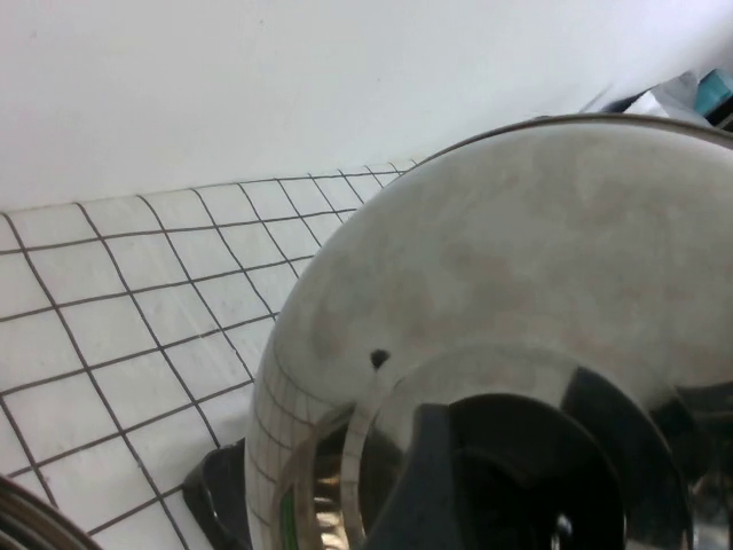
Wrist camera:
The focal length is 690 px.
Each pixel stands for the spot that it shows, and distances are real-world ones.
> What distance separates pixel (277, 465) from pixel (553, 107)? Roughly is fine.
91 cm
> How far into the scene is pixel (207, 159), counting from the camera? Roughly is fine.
51 cm
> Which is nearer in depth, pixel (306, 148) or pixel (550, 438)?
pixel (550, 438)
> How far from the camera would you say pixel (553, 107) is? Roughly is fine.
97 cm
